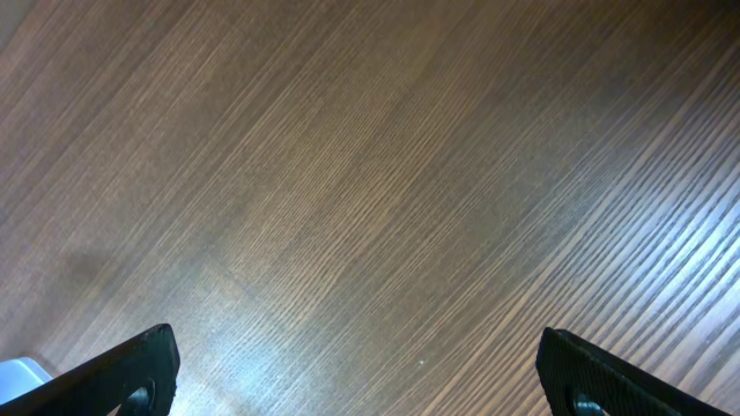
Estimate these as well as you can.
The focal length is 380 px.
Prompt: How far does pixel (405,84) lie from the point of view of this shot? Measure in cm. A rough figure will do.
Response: 31 cm

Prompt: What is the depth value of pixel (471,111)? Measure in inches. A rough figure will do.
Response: 12 in

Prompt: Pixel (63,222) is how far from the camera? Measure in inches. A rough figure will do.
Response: 13 in

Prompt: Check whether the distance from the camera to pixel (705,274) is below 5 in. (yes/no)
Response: no

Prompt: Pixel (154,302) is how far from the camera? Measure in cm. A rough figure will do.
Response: 33 cm

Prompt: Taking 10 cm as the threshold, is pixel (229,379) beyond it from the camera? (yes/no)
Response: yes

